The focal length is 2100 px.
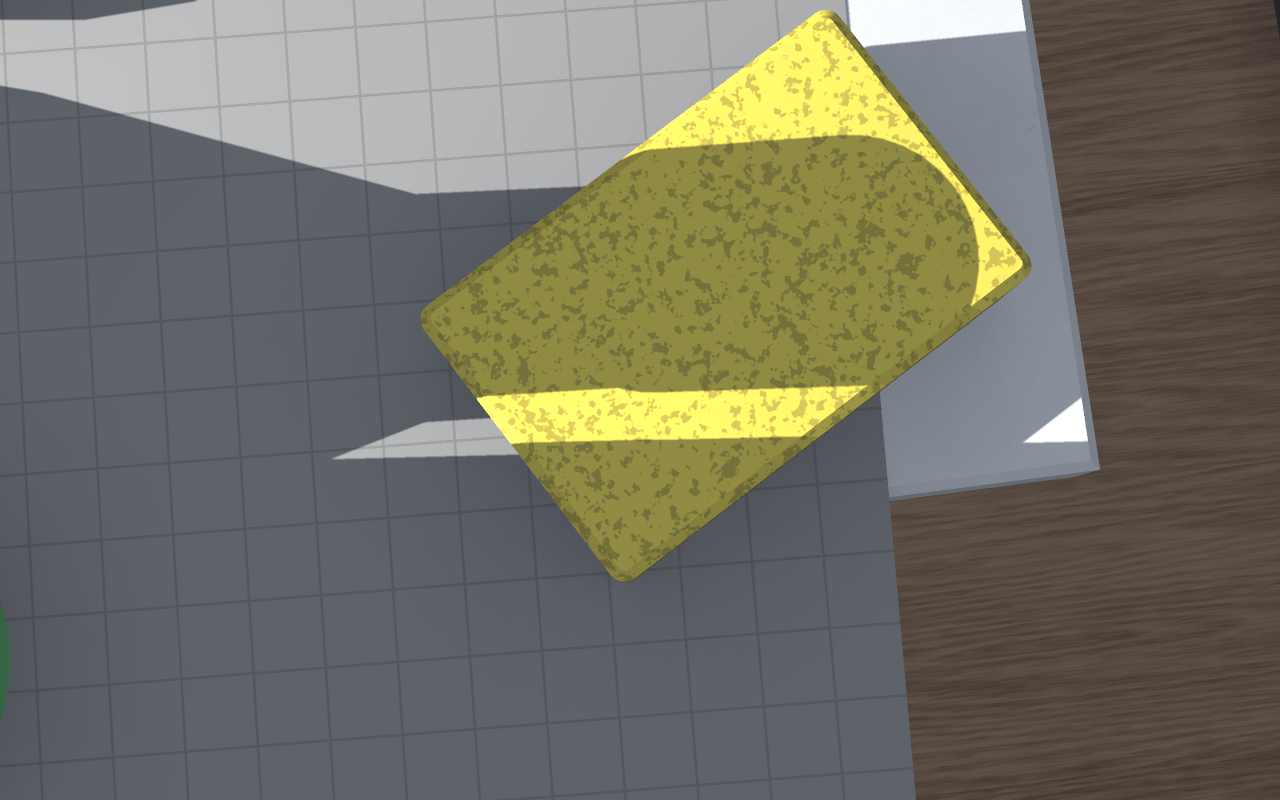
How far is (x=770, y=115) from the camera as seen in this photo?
1.275 feet

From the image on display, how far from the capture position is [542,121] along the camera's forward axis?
0.42 m

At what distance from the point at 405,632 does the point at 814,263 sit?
108mm

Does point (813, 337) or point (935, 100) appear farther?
point (935, 100)

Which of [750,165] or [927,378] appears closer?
[750,165]

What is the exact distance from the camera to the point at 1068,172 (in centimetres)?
108.9

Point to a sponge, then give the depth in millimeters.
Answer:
[725, 295], 385 millimeters

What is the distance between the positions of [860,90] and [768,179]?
0.02m

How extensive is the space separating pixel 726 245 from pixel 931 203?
0.04 m

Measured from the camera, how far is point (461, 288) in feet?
1.27

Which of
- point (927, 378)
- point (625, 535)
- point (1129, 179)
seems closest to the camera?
point (625, 535)

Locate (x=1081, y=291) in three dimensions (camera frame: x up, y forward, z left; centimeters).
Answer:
(5.6, 108.3, -22.7)

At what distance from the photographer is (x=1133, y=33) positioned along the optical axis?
1.09 meters

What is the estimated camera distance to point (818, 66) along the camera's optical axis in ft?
1.28

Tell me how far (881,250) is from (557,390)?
65 millimetres

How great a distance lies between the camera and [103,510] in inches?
16.27

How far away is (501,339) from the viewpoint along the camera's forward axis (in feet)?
1.26

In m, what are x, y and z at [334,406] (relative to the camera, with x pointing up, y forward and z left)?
(-0.001, 0.415, 0.060)
